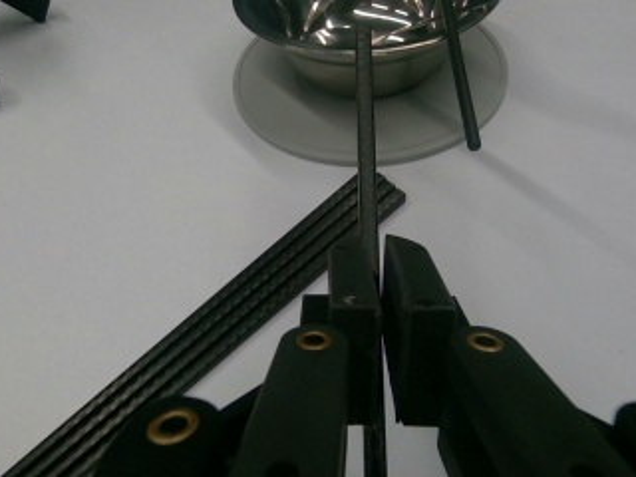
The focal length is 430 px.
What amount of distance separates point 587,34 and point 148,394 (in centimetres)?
30.9

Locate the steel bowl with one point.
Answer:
(378,60)

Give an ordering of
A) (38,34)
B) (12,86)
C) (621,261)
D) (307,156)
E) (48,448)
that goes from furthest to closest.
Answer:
(38,34) → (12,86) → (307,156) → (621,261) → (48,448)

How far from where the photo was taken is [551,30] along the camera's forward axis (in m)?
0.266

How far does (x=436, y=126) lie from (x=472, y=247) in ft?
0.239

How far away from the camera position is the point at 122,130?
250mm

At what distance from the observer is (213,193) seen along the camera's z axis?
0.707 feet

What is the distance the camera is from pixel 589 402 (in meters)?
0.144

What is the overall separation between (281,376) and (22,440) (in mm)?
150

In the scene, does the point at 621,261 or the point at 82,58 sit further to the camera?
the point at 82,58

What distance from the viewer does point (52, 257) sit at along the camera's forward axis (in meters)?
0.203

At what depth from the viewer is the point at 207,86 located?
0.266m

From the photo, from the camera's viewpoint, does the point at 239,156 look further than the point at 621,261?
Yes

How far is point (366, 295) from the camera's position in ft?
0.252

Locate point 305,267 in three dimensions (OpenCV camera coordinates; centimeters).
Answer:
(-0.5, 1.2, 18.1)

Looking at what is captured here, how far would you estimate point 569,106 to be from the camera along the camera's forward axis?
22.5 cm

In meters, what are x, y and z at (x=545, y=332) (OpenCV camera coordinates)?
(0.085, 0.035, 0.159)

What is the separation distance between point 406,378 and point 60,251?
0.623ft
